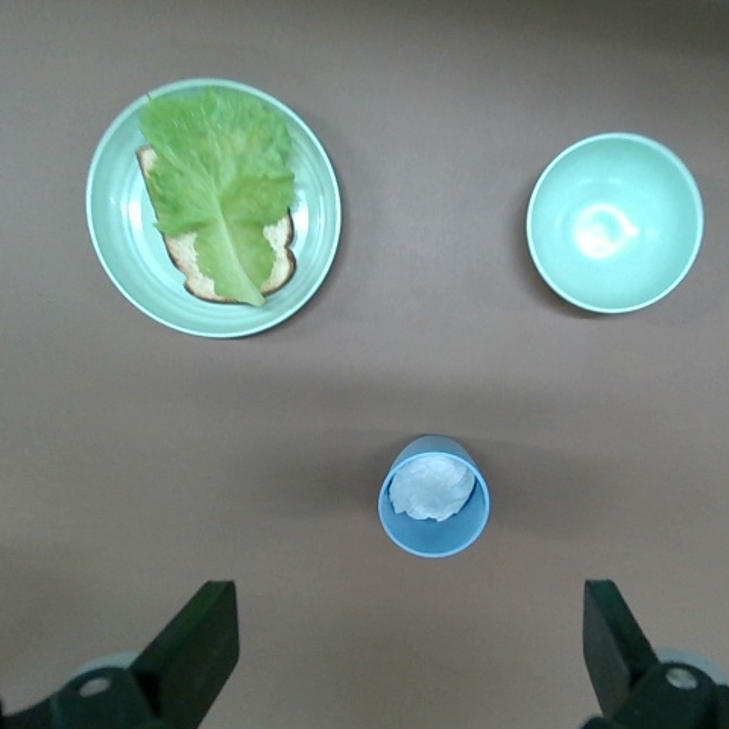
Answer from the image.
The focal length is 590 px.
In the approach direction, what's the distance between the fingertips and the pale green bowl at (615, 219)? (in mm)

Around 338 mm to go.

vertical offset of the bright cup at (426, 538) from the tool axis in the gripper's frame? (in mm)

Move the gripper 93 mm down.

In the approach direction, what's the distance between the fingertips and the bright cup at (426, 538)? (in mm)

Around 285 mm to go.

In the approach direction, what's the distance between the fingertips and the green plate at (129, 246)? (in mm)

Around 324 mm to go.

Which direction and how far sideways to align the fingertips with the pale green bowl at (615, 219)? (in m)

Something like 0.147 m right.

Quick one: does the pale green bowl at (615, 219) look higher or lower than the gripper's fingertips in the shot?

The pale green bowl at (615, 219) is higher in the shot.

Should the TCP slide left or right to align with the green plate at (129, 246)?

Going by the photo, left.

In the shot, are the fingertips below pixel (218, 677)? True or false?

False.

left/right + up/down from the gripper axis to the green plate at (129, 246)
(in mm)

Shift 251 mm left and 136 mm up.

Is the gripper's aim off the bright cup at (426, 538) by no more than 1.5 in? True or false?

false

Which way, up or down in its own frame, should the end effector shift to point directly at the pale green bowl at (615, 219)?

Shift up.

